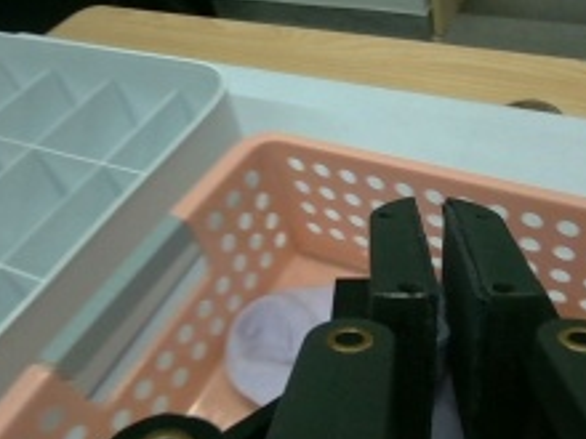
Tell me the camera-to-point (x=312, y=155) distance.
28.4 cm
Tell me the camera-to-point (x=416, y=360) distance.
7.7 cm
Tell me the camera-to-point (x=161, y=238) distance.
26.4 cm
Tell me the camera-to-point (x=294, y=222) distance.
32.9 cm
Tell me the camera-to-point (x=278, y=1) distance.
170.9 cm
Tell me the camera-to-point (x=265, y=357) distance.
28.8 cm
